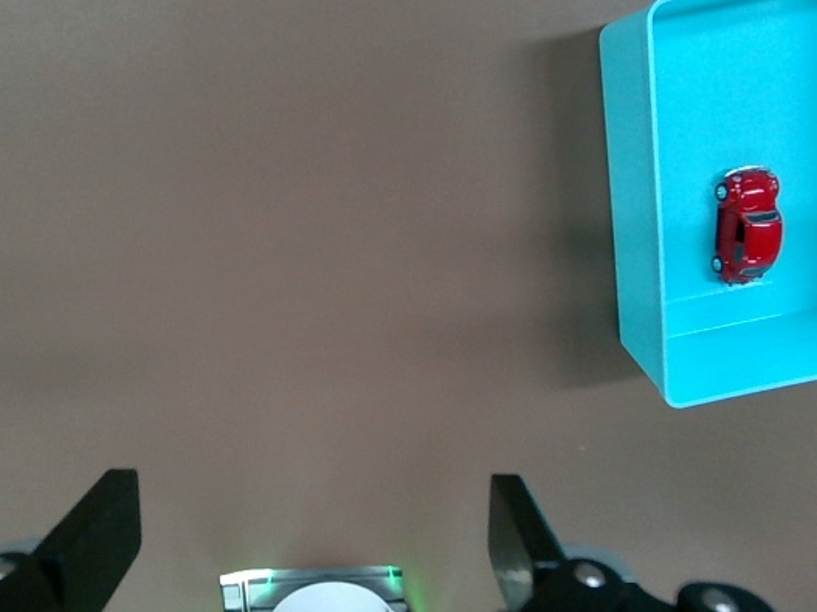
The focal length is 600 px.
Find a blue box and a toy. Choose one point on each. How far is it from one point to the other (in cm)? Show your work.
Blue box: at (729, 76), depth ≈ 51.7 cm
Toy: at (749, 220), depth ≈ 52.2 cm
Offset across the image ≈ 12.7 cm
Depth offset = 52.2 − 51.7 = 0.5 cm
Total distance = √(offset across the image² + depth offset²) = √(12.7² + 0.5²) = 12.7 cm
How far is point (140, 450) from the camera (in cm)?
59.7
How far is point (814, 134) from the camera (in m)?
0.535
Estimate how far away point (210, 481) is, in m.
0.611
